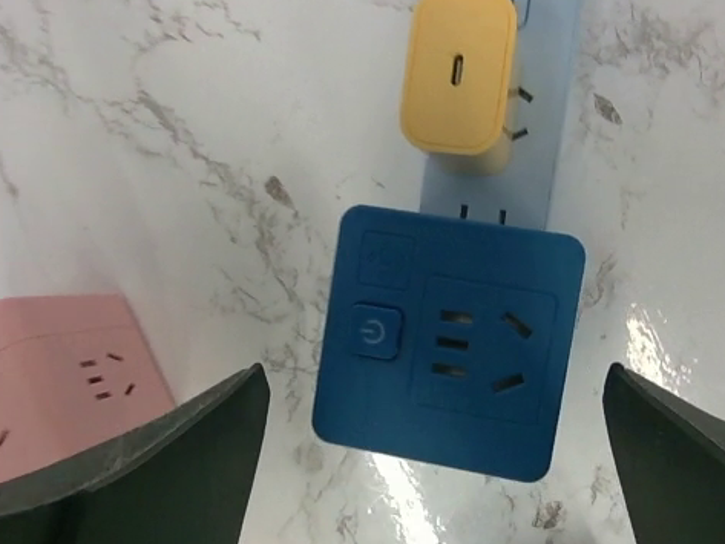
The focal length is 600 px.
- If this photo were printed on thin paper and held up to a light, would the yellow plug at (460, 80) look to the right or left of the pink socket cube at (57, 376) when seen from the front?
= right
- To nest the pink socket cube at (57, 376) onto the yellow plug, which horizontal direction must the pink socket cube at (57, 376) move as the camera sees it: left or right?
= right
- If y grows downward from the top of the photo, does the yellow plug have a smaller y than the dark blue cube socket?
= yes
